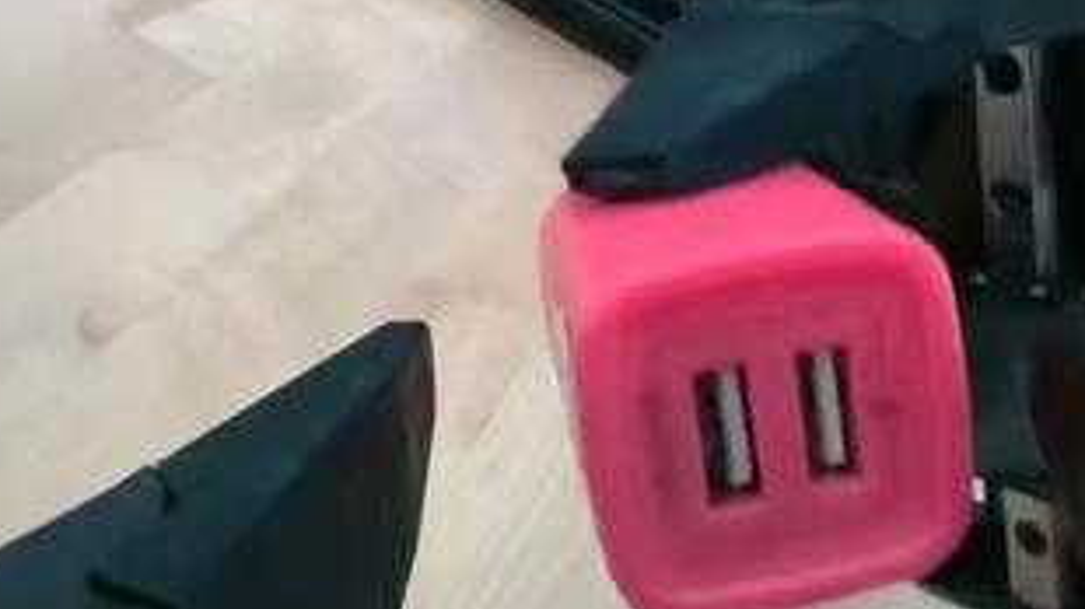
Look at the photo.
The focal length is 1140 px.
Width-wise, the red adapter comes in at 3.3 cm.
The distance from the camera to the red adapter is 9.4 cm.
